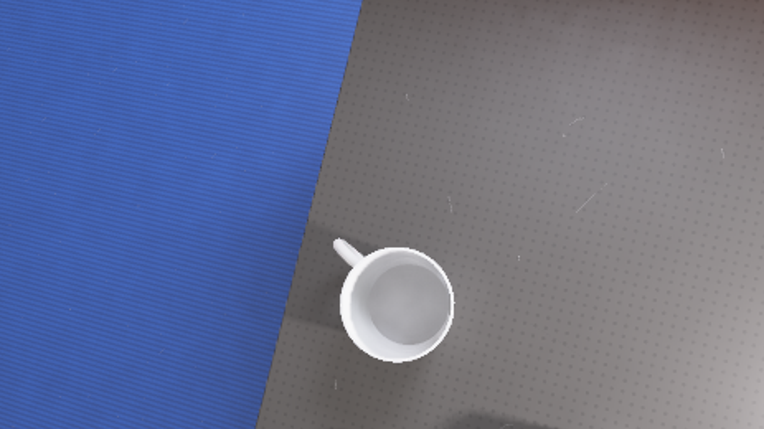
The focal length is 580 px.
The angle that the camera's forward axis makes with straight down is 12°.
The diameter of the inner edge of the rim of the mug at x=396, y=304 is 91 mm.
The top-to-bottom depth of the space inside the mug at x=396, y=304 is 101 mm.
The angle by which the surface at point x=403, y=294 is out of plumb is 90°.
